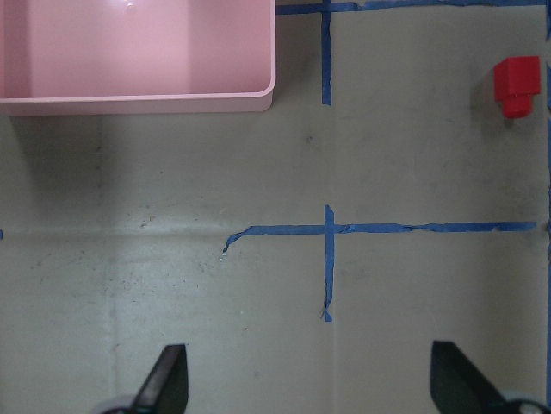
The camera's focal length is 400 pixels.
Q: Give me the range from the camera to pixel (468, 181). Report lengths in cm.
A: 42.8 cm
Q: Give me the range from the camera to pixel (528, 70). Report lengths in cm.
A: 38.8 cm
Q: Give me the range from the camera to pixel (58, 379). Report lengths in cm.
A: 46.0 cm
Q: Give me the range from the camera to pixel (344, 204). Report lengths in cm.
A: 43.6 cm
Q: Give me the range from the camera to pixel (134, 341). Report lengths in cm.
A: 45.4 cm
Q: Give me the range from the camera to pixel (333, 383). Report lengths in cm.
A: 44.4 cm
